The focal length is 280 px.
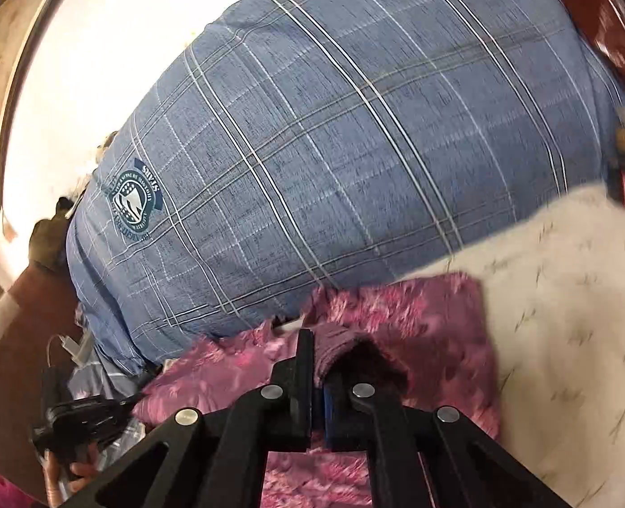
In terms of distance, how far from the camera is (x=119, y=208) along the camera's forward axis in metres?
0.398

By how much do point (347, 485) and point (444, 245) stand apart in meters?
0.245

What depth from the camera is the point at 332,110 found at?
256mm

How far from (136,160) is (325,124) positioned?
0.304 metres

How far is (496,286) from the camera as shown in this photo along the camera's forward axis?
20.6 cm

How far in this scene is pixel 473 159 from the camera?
0.233 meters

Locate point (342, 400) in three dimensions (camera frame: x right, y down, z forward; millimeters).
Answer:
(9, 46, 78)

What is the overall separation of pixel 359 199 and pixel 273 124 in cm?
12.5

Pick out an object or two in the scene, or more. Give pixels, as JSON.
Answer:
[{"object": "cream sheet", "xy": [576, 315]}]

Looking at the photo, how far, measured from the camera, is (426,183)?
0.256m

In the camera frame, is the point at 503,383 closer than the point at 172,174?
Yes

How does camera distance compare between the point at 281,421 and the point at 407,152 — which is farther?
the point at 407,152

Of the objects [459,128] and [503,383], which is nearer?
[503,383]

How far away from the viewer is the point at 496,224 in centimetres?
24.5

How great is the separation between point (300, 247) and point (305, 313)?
7.9cm

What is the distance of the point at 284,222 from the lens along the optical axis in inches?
12.48

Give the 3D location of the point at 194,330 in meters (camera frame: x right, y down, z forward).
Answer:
(-0.204, 0.130, 0.435)

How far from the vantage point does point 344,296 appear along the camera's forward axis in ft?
1.038
